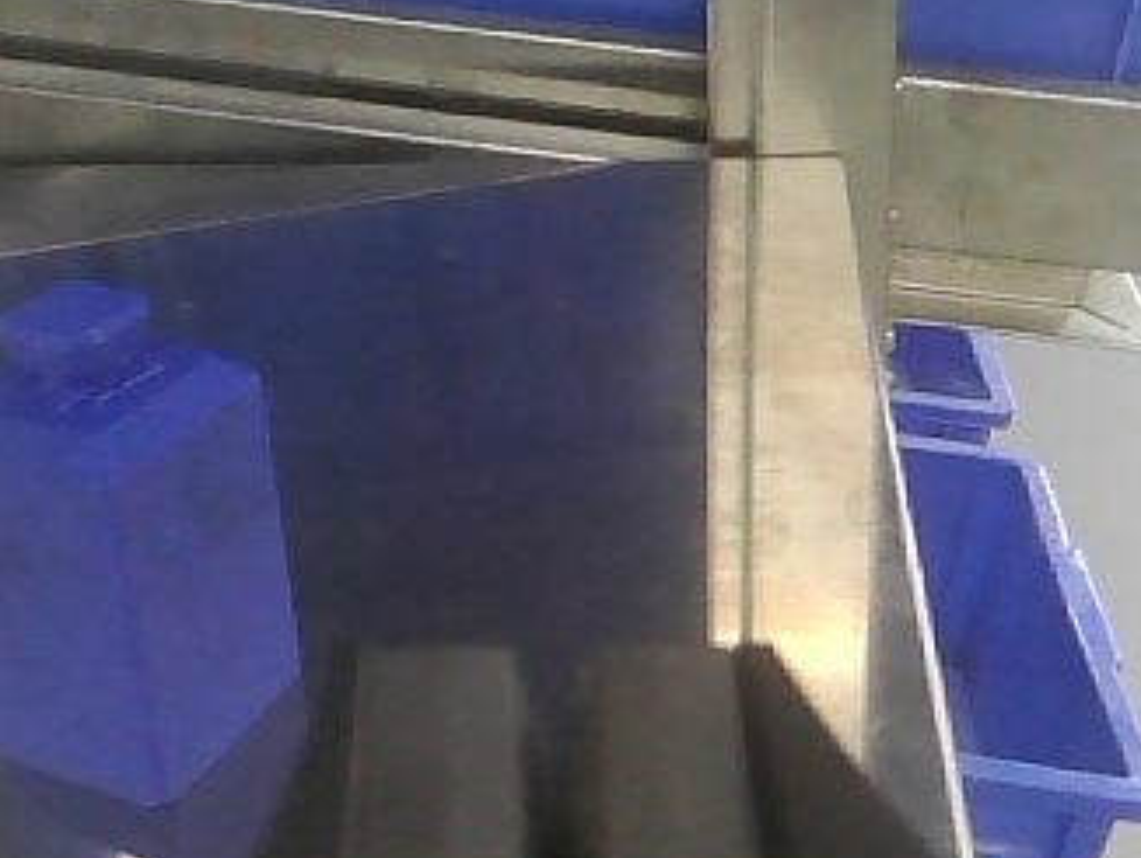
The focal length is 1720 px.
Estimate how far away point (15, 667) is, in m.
0.312
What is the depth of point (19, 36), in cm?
64.7
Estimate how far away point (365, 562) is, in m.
0.372
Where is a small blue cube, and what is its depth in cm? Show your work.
Location: (103, 481)
Endpoints: (60, 284), (164, 803)
Apparent size = √((164 - 60)² + (803 - 284)²) = 529 px
Actual size ≈ 9.4 cm
Depth = focal length · actual size / apparent size = 1720 · 9.4 / 529 = 30.6 cm
